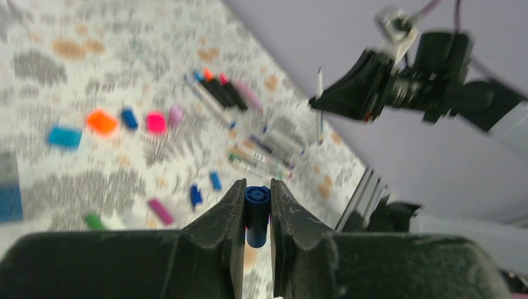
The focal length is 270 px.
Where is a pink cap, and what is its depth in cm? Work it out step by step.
Location: (156, 124)
Edges: (156, 111), (156, 133)
Span in the image = 133 - 111 = 22 px
Actual span ~ 3.6 cm
Depth = focal length * actual span / span in the image = 270 * 3.6 / 22 = 44.2 cm
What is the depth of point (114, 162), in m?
0.36
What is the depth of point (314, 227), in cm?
8.1
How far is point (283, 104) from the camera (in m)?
0.69
